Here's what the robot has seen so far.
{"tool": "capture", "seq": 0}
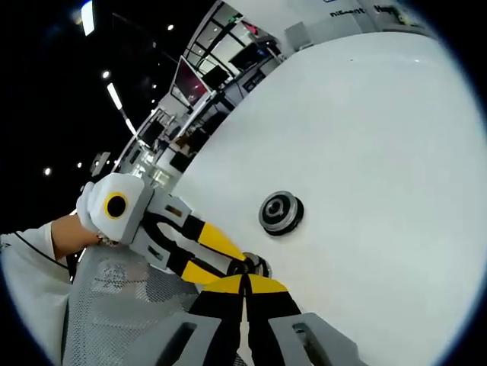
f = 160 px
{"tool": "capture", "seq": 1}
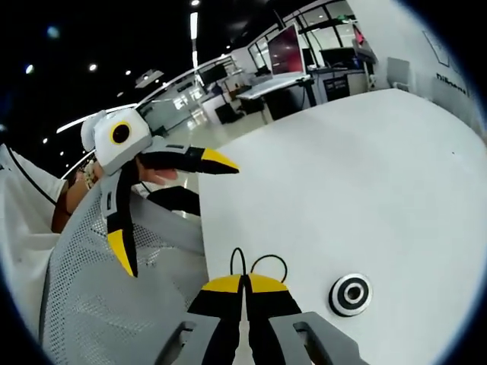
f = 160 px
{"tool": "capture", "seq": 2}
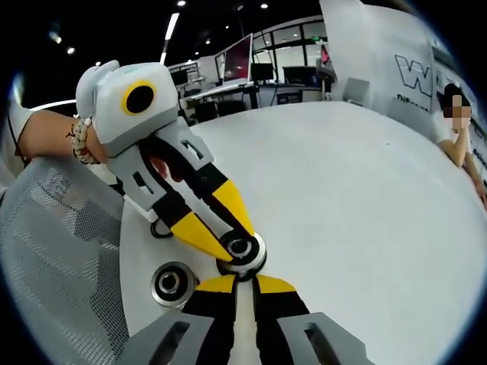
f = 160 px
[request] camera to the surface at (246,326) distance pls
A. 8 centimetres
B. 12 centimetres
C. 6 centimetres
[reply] A.
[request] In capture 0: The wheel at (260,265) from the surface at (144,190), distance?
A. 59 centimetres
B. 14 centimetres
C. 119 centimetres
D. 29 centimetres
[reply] B.
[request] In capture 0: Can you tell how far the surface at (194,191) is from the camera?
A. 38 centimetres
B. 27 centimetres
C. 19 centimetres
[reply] A.
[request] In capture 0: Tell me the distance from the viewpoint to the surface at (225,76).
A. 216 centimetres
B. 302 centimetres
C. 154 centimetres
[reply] A.
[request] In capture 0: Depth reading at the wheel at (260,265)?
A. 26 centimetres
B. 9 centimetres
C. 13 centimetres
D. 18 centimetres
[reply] C.
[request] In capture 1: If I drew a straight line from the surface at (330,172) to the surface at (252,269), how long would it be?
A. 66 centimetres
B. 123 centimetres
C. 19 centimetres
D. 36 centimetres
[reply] C.
